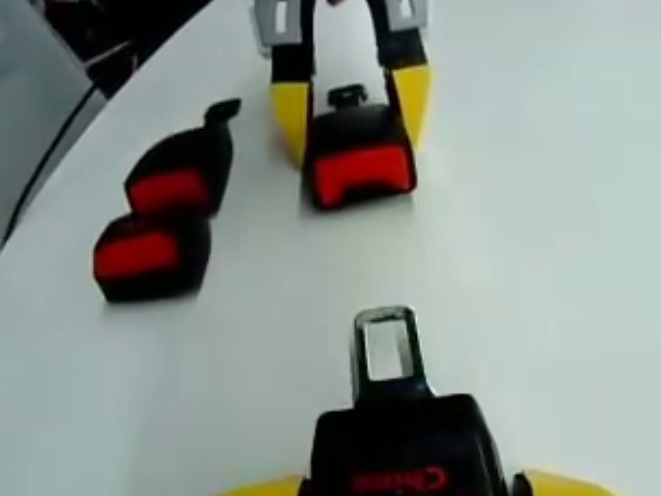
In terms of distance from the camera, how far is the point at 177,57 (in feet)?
1.816

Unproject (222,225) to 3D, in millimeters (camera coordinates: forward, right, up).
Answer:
(239, -57, 12)

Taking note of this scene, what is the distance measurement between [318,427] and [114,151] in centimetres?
32.7

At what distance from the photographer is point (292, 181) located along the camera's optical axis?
259mm

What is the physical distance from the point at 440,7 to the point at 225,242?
0.476 meters

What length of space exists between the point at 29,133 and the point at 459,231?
448 millimetres

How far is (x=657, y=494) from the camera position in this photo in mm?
98

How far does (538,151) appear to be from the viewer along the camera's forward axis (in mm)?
244

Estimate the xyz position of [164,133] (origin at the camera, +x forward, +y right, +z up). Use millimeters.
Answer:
(358, -139, 95)

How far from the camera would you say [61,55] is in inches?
16.45

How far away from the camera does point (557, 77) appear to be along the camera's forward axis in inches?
12.81

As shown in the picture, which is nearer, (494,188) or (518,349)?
(518,349)

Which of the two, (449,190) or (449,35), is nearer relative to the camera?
(449,190)

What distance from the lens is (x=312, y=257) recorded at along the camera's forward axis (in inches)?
8.14

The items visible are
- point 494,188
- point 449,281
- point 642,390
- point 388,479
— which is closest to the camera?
point 388,479

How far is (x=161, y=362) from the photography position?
0.580ft

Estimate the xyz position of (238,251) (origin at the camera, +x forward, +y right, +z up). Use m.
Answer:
(0.220, -0.045, -0.001)

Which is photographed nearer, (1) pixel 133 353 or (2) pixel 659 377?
(2) pixel 659 377

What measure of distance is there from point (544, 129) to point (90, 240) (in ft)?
0.953

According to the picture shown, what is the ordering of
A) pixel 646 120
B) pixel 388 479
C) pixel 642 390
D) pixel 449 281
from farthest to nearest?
pixel 646 120, pixel 449 281, pixel 642 390, pixel 388 479

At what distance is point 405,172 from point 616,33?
406mm

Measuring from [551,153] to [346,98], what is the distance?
5.85 inches

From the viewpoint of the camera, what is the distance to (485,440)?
106 mm
